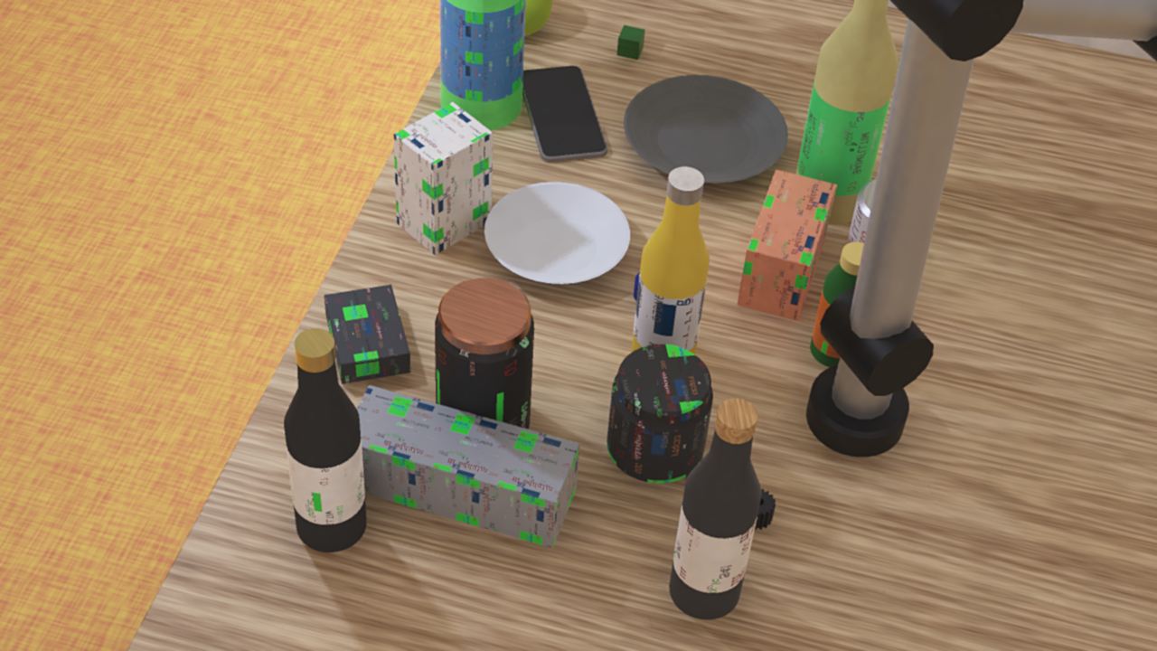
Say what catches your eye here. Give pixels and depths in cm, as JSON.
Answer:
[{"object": "box", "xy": [367, 334], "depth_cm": 155.6}]

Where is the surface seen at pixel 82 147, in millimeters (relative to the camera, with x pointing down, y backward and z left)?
(-293, -2779, 817)

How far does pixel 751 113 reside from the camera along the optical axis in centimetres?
182.4

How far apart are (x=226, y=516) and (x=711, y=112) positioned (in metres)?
0.71

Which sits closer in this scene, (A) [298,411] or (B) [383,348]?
(A) [298,411]

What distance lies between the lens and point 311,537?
1413mm

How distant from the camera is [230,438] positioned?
2382 millimetres

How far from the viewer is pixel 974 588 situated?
1433 millimetres

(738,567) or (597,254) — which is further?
(597,254)

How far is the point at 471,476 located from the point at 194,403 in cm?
111.9

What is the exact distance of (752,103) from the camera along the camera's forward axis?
1.83 meters

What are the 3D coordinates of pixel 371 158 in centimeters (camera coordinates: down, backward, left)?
(-27.7, -279.7, 34.3)

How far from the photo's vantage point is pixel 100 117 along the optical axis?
9.289 feet

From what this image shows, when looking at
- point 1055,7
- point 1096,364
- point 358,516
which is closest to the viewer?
point 1055,7

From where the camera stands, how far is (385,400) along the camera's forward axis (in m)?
1.45

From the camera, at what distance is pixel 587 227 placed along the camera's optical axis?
1701mm

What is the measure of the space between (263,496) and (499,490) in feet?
0.70

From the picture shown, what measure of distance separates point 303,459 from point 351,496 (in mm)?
66
